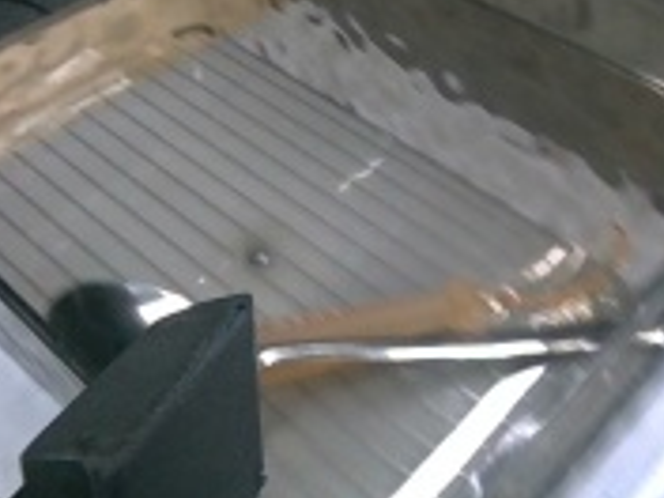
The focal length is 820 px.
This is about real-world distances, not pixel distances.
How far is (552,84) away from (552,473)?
115mm

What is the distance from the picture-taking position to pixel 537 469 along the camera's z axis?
0.17 metres

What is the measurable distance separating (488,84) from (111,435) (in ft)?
0.69

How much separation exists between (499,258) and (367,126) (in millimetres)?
83

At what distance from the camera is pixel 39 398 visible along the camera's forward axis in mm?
255

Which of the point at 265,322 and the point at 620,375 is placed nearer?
the point at 620,375

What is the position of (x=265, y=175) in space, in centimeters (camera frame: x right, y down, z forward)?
(-2.3, -2.7, 31.0)

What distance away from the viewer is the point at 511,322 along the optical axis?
251mm

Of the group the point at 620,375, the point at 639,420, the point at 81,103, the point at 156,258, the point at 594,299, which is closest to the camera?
the point at 620,375

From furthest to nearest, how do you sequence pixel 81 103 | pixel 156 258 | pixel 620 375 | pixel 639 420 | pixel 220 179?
pixel 81 103 > pixel 220 179 > pixel 156 258 > pixel 639 420 > pixel 620 375

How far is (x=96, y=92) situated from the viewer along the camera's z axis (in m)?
0.35

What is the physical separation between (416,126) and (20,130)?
152 mm

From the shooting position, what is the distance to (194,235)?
293 millimetres

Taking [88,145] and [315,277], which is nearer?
[315,277]

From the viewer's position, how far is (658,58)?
9.62 inches

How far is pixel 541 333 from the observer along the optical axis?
24.8 cm

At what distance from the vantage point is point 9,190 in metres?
0.32

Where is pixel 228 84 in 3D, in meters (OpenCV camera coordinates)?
(-0.040, -0.066, 0.348)

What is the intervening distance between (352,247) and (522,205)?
0.06 meters

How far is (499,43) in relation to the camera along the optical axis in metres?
0.24

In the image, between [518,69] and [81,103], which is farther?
[81,103]

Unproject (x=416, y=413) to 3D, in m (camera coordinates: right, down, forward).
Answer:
(0.025, 0.048, 0.237)

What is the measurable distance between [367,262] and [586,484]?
0.341ft
